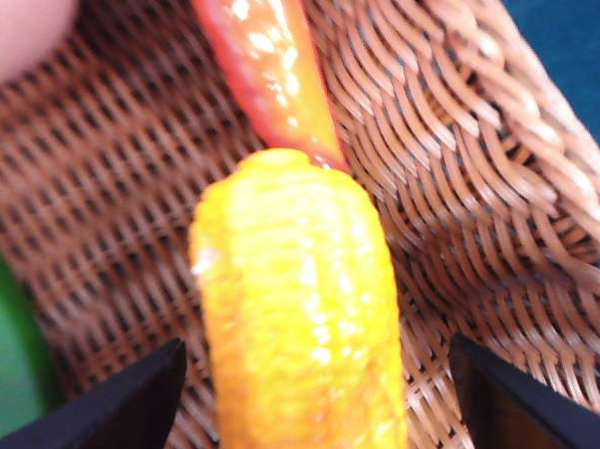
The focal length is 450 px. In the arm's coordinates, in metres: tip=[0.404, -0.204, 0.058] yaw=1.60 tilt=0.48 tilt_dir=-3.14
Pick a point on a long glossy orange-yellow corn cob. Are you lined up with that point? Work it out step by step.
Long glossy orange-yellow corn cob: at (296, 330)
Where the gripper would land: (323, 348)
Offset right in the image ≈ -0.006 m
Offset up in the image ≈ 0.007 m
Image right, in the arm's axes = (cos(yaw), sin(yaw)) = (cos(1.60), sin(1.60)) = (-0.029, 1.000)
Image up, in the arm's axes = (-sin(yaw), cos(yaw)) = (-1.000, -0.029)
Move = offset right · image right + offset up · image up = -0.006 · (-0.029, 1.000) + 0.007 · (-1.000, -0.029) = (-0.007, -0.006) m
New position = tip + move = (0.404, -0.204) + (-0.007, -0.006) = (0.397, -0.210) m
Length of the move = √((-0.007)² + (-0.006)²) = 0.009 m
Lined up (within 0.02 m)? 0.009 < 0.02, so yes
